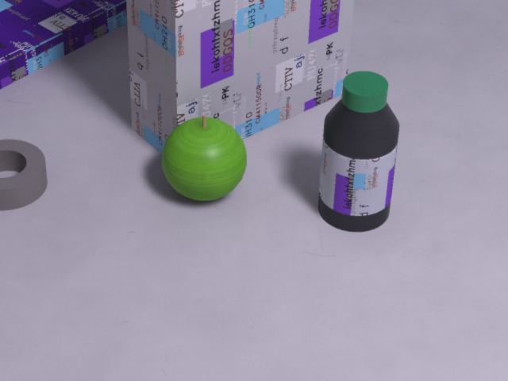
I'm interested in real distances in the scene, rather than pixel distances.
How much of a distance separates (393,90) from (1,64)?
1.021 ft

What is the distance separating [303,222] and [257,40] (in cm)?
13.7

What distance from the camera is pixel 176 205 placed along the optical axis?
0.910m

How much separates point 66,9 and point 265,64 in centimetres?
21.6

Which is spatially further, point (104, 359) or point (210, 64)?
point (210, 64)

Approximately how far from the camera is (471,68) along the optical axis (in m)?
1.056

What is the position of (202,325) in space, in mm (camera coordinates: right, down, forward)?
(-33, 86, 818)

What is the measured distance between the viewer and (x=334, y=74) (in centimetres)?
100.2

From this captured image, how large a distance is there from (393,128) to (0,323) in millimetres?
286

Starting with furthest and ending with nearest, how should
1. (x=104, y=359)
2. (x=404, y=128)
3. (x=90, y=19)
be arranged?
1. (x=90, y=19)
2. (x=404, y=128)
3. (x=104, y=359)

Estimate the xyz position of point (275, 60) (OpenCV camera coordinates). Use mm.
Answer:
(16, -96, 949)

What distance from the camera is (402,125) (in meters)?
0.992

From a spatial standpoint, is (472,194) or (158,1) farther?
(472,194)

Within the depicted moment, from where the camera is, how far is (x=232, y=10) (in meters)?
0.892

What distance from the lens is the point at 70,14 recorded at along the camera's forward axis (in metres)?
1.064

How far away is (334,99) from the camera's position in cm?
101.7

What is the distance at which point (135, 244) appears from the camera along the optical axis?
87.6cm

